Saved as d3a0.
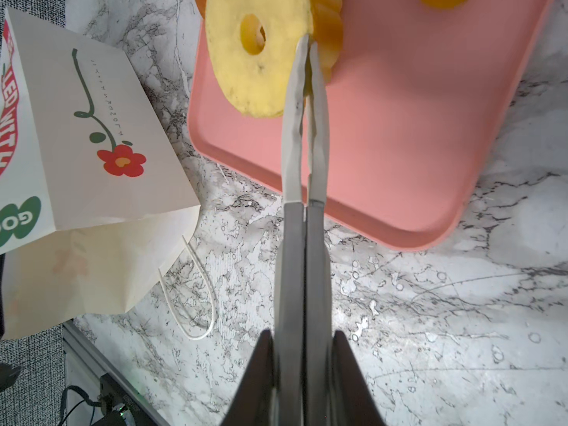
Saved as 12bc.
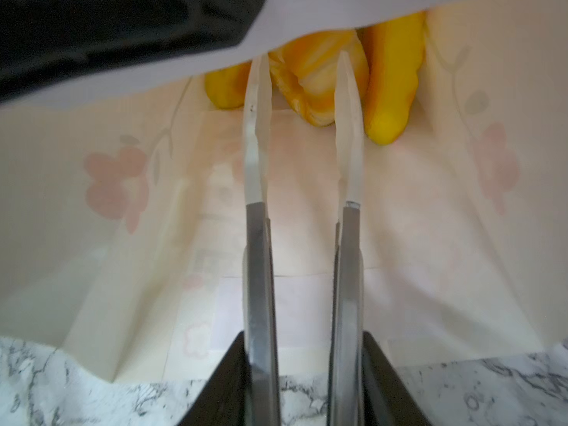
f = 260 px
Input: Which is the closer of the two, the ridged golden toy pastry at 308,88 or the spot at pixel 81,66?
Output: The spot at pixel 81,66 is the nearer one.
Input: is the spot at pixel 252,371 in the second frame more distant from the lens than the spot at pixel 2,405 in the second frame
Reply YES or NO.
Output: NO
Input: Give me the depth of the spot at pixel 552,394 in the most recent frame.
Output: It's about 0.113 metres away.
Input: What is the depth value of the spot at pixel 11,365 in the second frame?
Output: Estimated at 0.213 metres.
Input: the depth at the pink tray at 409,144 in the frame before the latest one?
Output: 0.164 metres from the camera.
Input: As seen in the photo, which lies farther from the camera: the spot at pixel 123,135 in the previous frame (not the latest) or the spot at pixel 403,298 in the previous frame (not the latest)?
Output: The spot at pixel 123,135 in the previous frame (not the latest) is further away.
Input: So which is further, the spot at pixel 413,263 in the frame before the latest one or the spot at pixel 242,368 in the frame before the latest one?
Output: The spot at pixel 242,368 in the frame before the latest one, by depth.
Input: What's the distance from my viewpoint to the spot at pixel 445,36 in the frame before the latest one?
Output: Roughly 0.144 metres from the viewpoint.
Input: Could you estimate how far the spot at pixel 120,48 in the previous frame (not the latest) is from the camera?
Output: 0.361 metres.
